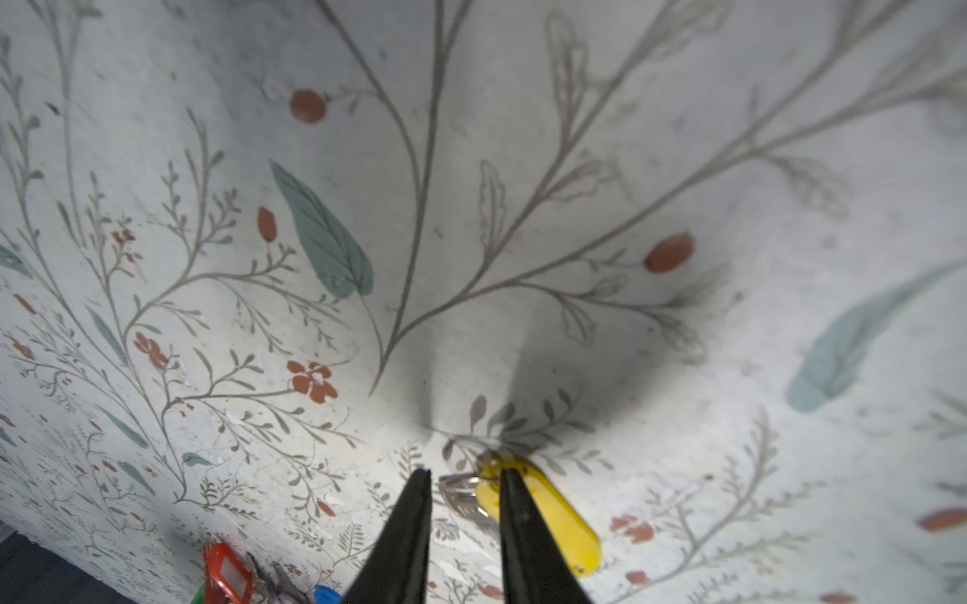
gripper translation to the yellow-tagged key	Right: 36mm, then down: 25mm, then back: 1mm
